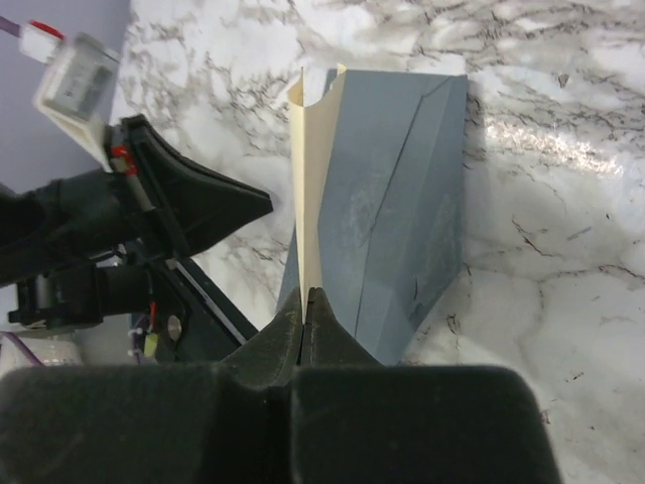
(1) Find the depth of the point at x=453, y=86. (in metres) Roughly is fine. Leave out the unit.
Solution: 0.25
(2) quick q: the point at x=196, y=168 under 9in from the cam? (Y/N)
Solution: N
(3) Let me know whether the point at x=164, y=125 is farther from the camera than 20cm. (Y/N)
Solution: Y
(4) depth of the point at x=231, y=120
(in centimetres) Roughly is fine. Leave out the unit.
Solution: 41
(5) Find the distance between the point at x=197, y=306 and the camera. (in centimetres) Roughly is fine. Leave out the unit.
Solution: 46
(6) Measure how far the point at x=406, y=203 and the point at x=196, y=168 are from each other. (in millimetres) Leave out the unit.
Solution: 164
